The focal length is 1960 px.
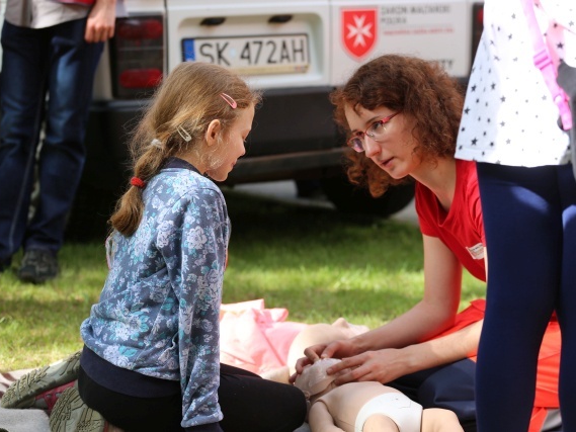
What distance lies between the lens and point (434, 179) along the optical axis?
5.47 metres

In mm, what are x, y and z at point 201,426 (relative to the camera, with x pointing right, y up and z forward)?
(-207, -506, 4710)

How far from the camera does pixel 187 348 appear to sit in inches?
185

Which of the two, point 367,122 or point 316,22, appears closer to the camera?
point 367,122

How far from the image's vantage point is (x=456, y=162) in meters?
5.46

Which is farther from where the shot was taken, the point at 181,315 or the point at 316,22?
the point at 316,22

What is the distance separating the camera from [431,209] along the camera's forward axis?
5722 millimetres

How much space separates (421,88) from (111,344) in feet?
3.82

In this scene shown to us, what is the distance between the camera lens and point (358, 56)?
9.45 m

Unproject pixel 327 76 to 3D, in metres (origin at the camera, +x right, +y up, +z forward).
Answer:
(0.19, 0.67, 9.34)

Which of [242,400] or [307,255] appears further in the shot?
[307,255]

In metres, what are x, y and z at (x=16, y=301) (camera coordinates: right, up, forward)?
(-1.10, -0.35, 7.97)

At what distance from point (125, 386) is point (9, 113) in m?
3.80

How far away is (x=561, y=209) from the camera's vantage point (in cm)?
438

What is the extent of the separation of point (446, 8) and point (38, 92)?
7.64 ft

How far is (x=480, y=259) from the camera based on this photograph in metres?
5.51

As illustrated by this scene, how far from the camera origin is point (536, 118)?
4289mm

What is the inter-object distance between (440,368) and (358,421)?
2.02ft

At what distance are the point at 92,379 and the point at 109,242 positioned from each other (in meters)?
0.44

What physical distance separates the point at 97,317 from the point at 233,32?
3.97 metres

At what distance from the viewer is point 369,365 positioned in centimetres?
566

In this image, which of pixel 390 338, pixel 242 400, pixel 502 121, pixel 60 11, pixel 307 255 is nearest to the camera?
pixel 502 121

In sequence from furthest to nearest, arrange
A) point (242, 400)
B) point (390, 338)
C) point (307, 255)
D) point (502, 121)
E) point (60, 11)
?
1. point (307, 255)
2. point (60, 11)
3. point (390, 338)
4. point (242, 400)
5. point (502, 121)
